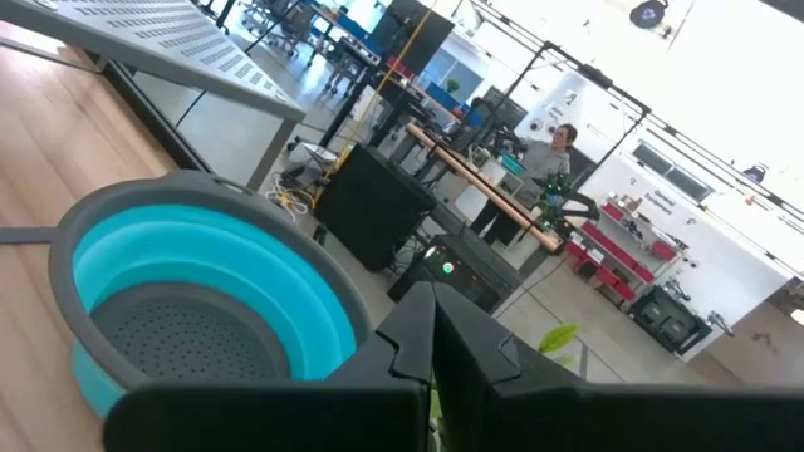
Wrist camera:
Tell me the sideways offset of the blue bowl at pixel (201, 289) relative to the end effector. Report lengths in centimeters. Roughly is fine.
16 cm left.
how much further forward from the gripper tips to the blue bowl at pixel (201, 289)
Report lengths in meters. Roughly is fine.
0.18 m.
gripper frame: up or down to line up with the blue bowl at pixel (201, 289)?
Down.
